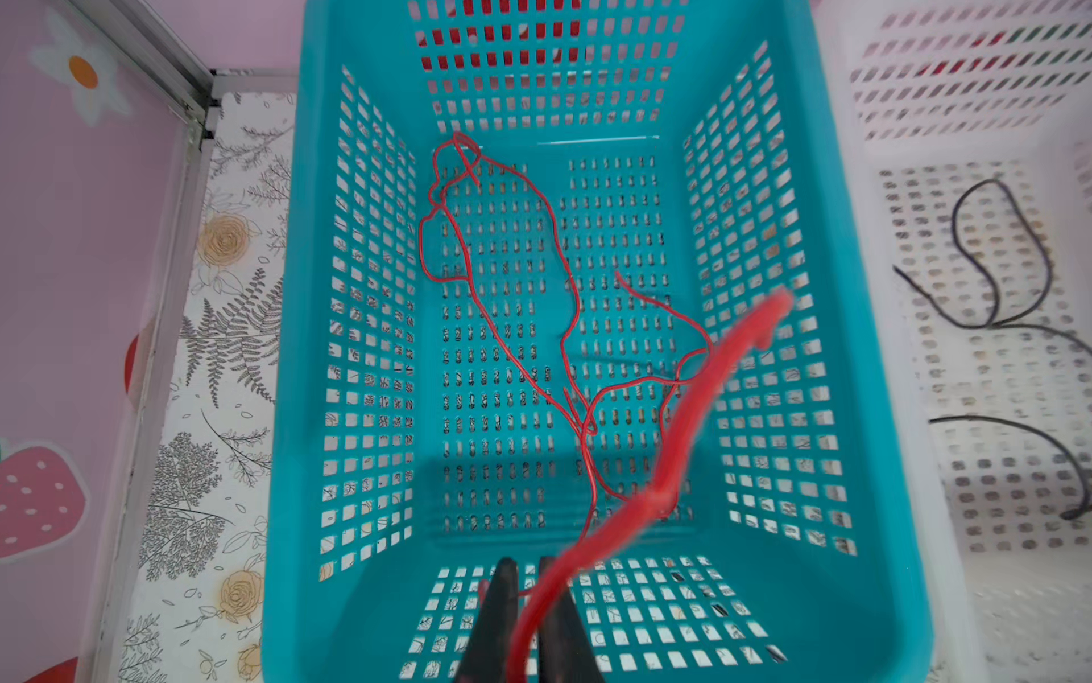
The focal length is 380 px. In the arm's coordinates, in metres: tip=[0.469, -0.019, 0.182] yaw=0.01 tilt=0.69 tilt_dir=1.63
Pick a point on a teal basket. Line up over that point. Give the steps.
Teal basket: pixel (657, 110)
Where the gripper would land: (527, 579)
Error right in the picture ≈ 0.092 m
Error up in the picture ≈ 0.256 m
Picture right, in the arm's axes = (cos(yaw), sin(yaw)) = (cos(0.01), sin(0.01)) = (1.000, 0.010)
Picture up, in the arm's axes = (-sin(yaw), cos(yaw)) = (-0.010, 1.000)
Move = error right × picture right + error up × picture up = 0.092 × (1.000, 0.010) + 0.256 × (-0.010, 1.000) = (0.089, 0.257) m
New position = tip + move = (0.469, -0.019) + (0.089, 0.257) = (0.558, 0.238) m
Length of the move = √(0.089² + 0.257²) = 0.272 m
Already lined up (within 0.02 m)? 0.272 ≥ 0.02, so no
